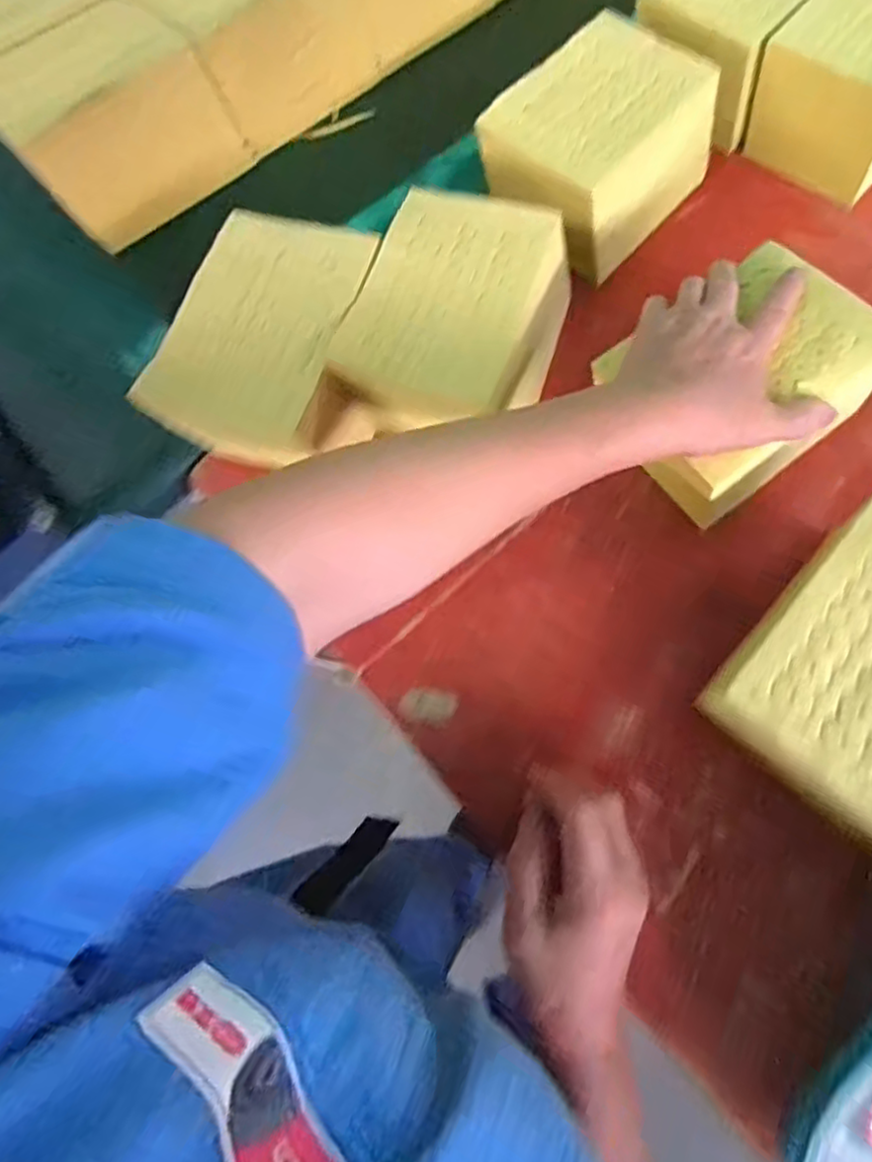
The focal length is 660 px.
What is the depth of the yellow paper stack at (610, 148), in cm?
56.9
